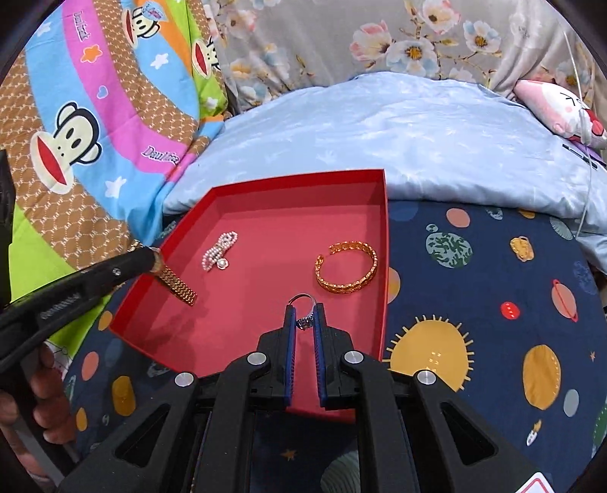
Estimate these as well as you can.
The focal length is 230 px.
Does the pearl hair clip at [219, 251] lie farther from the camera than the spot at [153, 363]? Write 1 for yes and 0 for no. 1
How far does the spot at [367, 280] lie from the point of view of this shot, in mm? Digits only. 195
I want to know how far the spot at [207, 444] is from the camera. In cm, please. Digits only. 3.7
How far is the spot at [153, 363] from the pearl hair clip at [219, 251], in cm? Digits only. 15.2
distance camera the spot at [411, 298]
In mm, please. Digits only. 179
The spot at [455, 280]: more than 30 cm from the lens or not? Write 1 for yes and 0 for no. 0
